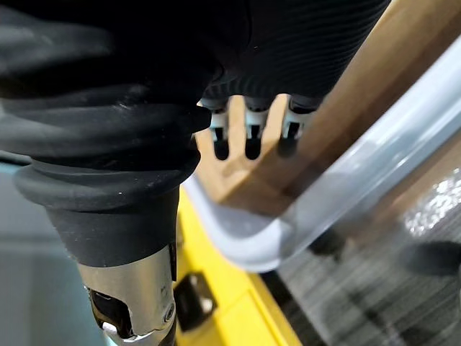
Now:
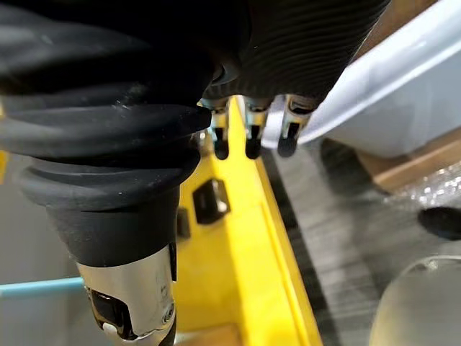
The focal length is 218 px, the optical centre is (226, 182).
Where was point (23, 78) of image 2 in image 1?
on the gripper
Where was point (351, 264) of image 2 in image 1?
[359, 324]
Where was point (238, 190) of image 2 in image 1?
[220, 278]
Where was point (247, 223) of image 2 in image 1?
[239, 315]
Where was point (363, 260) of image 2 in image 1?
[368, 317]
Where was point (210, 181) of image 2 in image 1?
[187, 274]
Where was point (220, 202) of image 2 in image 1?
[203, 297]
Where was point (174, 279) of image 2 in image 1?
on the gripper
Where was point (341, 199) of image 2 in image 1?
[322, 255]
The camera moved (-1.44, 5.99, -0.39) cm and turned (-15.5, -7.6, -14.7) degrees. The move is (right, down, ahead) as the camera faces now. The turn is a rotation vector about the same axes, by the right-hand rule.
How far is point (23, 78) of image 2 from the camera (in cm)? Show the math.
Match in image 1: it moves with the camera, so can't triangulate
Depth by eye ≈ 4.6 cm
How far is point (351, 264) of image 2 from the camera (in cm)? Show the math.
Match in image 1: (359, 324)
Lens distortion: small
Without the rotation = (359, 324) rotated by (15.5, 7.6, 14.7) degrees = (347, 288)
Disparity in y = 288 − 264 = 24 px
Pixels from centre = 288 − 182 = 106 px
Depth = (focal length × move down − pixels from centre × move ahead) / disparity = (218 × 5.99 − 106 × (-0.39)) / 24 = (1305.82 − (-41.34)) / 24 = 1347.16 / 24 = 56.1 cm
